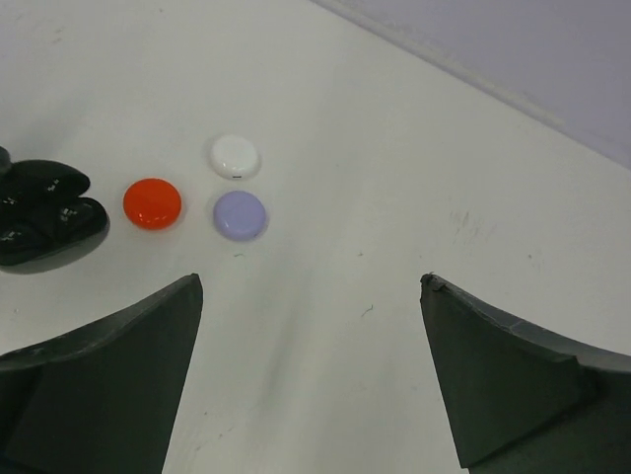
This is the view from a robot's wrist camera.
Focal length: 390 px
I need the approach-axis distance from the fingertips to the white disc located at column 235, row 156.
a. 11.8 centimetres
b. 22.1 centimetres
b

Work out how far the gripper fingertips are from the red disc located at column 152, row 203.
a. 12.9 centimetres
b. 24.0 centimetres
b

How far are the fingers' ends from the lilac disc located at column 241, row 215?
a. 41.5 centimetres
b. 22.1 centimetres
b

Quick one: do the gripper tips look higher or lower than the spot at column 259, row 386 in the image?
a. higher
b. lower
a

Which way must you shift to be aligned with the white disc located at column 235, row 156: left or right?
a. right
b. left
b

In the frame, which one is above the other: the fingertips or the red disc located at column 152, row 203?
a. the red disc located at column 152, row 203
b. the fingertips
a

